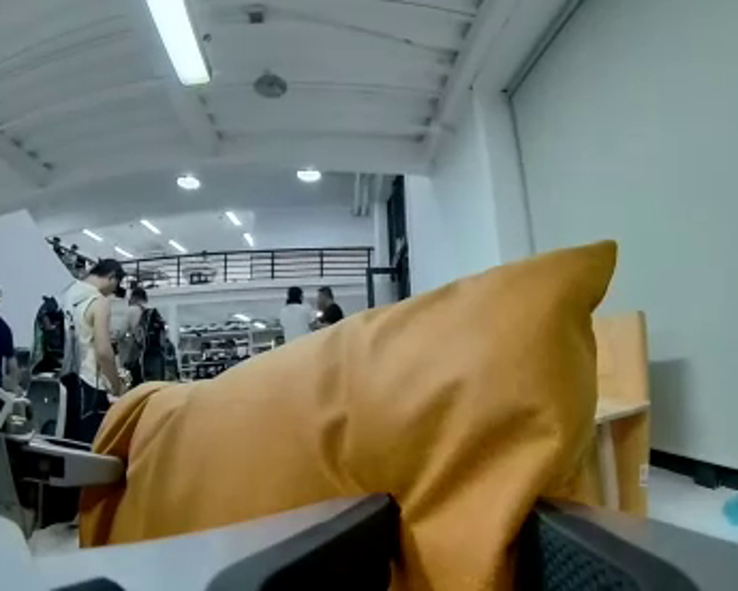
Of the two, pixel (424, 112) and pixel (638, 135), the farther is pixel (424, 112).
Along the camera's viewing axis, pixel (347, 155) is 2.97 m out.
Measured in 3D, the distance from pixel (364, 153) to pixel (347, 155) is 0.16 m.
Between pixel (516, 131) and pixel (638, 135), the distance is 1.01 m.
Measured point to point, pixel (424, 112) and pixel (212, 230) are 4.29 m apart.
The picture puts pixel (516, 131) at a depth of 1.81 m.
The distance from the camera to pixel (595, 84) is 1.10 m.
